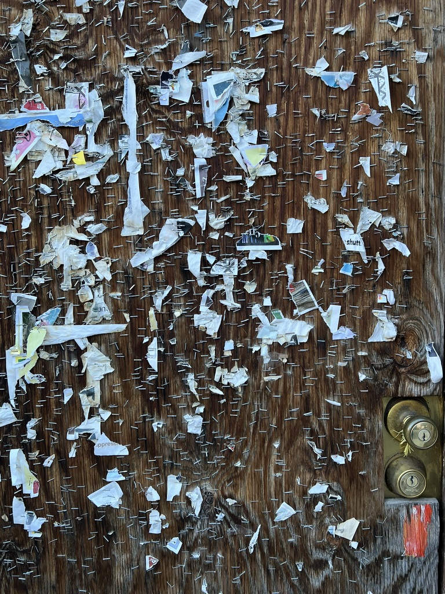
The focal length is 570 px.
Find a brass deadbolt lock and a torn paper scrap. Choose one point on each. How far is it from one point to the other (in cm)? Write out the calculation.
Brass deadbolt lock: at (411, 422), depth ~ 77.2 cm
Torn paper scrap: at (78, 332), depth ~ 76.5 cm
Offset in the image plane ~ 46.9 cm
Depth offset = 77.2 - 76.5 = 0.7 cm
Straight-line distance = sqrt(offset in the image plane**2 + depth offset**2) = sqrt(46.9**2 + 0.7**2) = 46.9 cm
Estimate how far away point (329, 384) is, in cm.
78.0
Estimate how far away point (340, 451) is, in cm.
78.6
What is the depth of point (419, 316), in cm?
78.5
